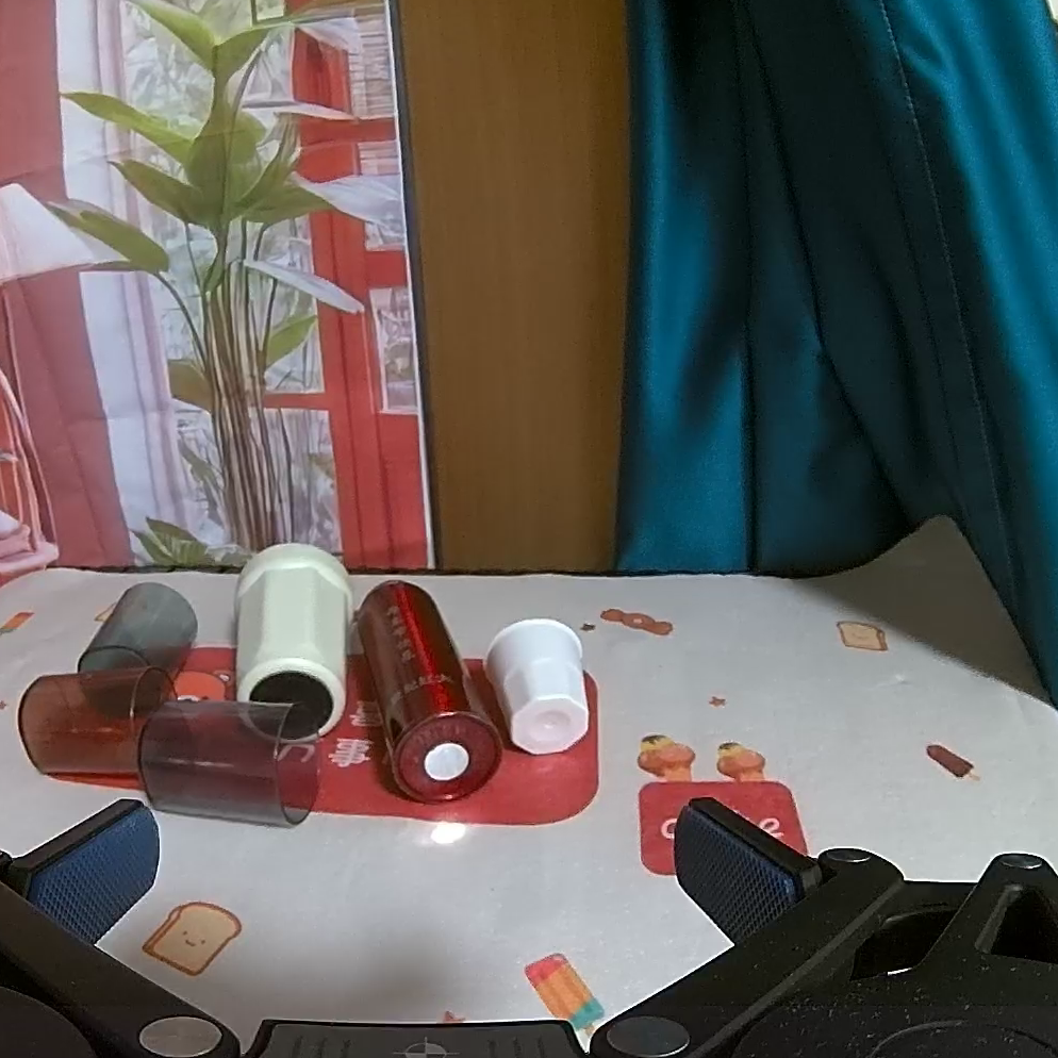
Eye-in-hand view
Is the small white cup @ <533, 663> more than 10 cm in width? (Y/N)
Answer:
N
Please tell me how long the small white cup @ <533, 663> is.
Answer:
Around 8.7 cm, longest side.
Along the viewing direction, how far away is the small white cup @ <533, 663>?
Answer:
It's 48.5 cm away.
